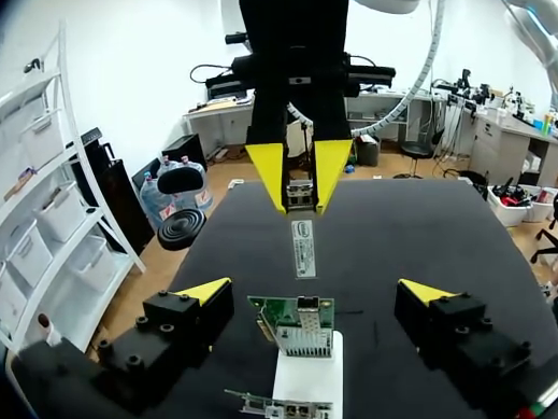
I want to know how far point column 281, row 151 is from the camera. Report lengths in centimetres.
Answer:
Somewhere near 13.4cm.
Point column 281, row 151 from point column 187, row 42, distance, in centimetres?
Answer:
Somewhere around 317.5cm.
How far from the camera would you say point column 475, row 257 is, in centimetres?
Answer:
Around 28.6cm.
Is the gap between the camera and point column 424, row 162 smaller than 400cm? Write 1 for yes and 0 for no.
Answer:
1
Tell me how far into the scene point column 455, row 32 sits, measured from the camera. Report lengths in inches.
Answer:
58.3in or so.
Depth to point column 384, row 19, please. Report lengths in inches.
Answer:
About 68.4in.
